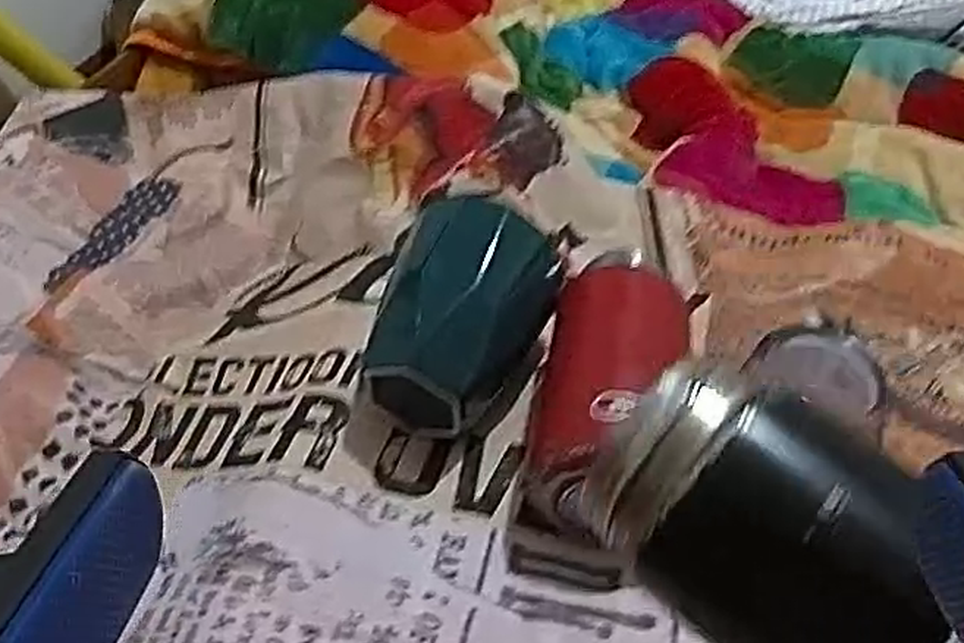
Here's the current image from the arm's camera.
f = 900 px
1. Suppose the black flask near (787, 551) gets flicked horizontally so it leaves the picture as soon as possible. Does it go left or right?
Right
2. To tow the newspaper-print cloth near (302, 580) further from the centre of the photo, which side of it should the rope be tied to, left or right?
Left
3. If you ran a tape measure from the lens to each object, which of the dark green cup or the black flask near (787, 551) would give the smaller reading?
The black flask
4. Swinging the camera right or left: which one points it more away from the newspaper-print cloth near (302, 580)?
Right
5. If the arm picks up objects in order from the right of the image to the left, which does it grab first, the red flask near (611, 345) or the dark green cup?
The red flask
6. After img = np.fliplr(img), which side of the dark green cup is the black flask near (787, 551) on, left or right?
Left
